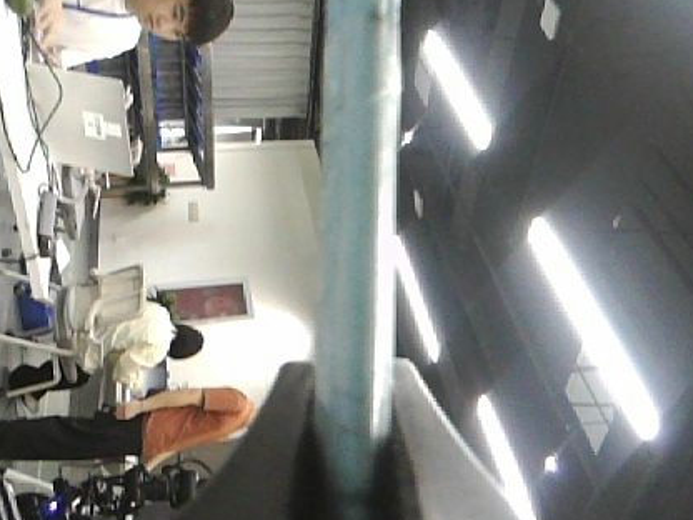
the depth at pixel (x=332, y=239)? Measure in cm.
Roughly 9.6 centimeters from the viewpoint.

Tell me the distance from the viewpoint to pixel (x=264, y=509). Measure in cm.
Around 7.7 centimeters.

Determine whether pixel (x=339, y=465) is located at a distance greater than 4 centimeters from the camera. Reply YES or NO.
YES

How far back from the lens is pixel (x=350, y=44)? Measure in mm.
It's roughly 94 millimeters from the lens.

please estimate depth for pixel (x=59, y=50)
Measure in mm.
Roughly 2236 millimeters from the viewpoint.

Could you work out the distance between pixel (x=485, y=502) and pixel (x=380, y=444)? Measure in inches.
That's roughly 0.6 inches.

